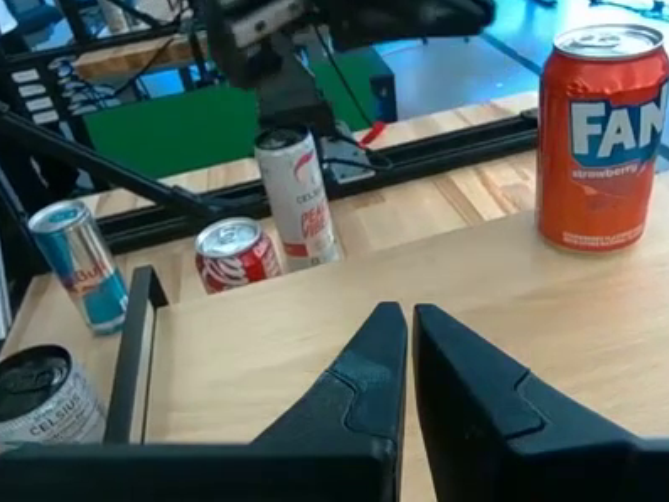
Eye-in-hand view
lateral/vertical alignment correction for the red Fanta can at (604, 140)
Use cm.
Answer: Right by 11.0 centimetres / up by 0.5 centimetres
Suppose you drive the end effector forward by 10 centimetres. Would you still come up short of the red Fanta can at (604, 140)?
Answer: Yes
